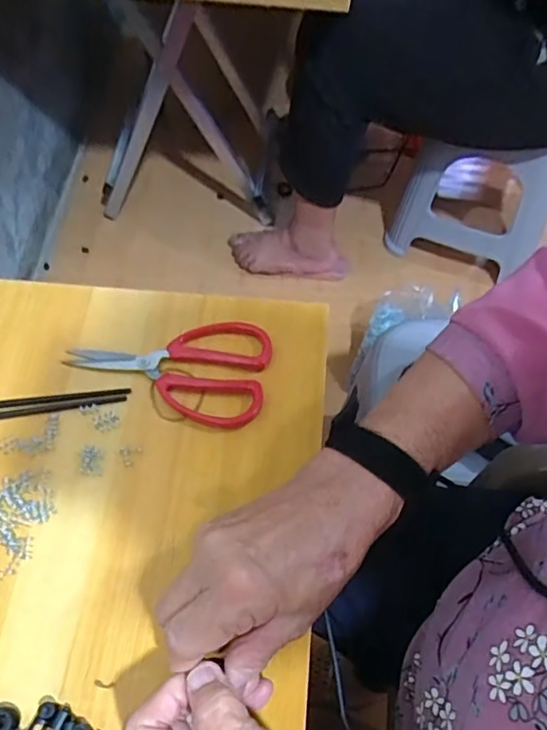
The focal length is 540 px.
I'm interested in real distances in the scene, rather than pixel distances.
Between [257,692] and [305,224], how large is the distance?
1023 millimetres

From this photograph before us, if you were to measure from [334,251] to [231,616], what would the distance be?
109.4 centimetres

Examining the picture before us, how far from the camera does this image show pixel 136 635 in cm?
33.2

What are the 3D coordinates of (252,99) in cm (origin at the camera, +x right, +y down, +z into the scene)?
(-4.5, -58.4, 149.6)

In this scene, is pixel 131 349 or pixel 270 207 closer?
pixel 131 349

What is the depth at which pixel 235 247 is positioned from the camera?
127.8 cm

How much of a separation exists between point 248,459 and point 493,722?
0.811 feet

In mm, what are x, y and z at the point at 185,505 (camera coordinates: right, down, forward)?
(-65, 108, 390)

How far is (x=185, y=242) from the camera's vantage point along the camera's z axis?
1402 millimetres

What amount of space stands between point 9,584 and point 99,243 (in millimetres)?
1089

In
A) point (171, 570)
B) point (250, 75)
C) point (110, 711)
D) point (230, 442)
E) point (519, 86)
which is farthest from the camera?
point (250, 75)

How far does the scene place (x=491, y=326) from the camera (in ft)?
1.06

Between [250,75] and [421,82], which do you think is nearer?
[421,82]

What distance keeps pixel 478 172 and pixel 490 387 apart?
1.31 m

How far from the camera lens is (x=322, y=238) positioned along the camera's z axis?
4.043 ft

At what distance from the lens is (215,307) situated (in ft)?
1.66

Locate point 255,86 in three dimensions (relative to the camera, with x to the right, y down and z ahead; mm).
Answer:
(-36, -598, 1464)

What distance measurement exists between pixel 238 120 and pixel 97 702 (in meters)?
1.45

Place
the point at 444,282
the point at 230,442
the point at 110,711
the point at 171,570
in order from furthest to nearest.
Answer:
1. the point at 444,282
2. the point at 230,442
3. the point at 171,570
4. the point at 110,711

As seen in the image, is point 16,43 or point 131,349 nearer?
point 131,349

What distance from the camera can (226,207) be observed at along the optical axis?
1.41m

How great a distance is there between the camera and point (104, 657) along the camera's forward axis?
1.068 ft

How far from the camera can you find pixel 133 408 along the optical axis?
1.454ft
